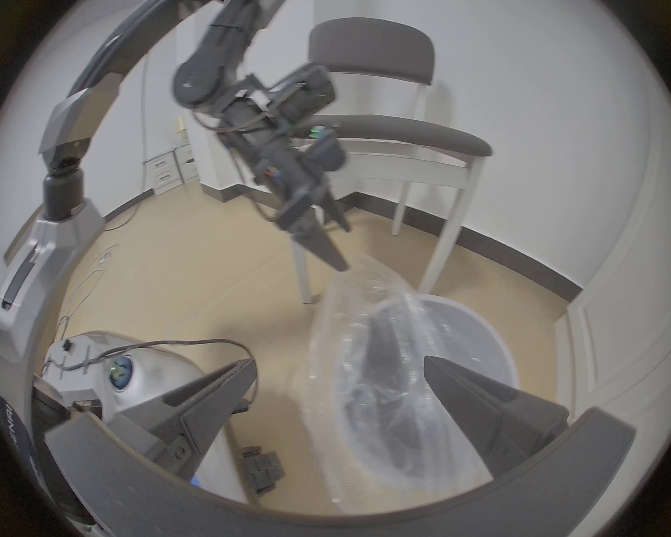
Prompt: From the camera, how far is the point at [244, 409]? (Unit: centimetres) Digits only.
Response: 24.7

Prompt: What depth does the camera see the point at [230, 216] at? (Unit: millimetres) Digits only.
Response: 959

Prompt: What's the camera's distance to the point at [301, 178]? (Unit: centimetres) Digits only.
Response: 17.7

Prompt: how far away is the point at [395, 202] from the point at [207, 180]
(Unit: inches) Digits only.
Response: 52.4

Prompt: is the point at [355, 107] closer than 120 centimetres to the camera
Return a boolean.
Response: true

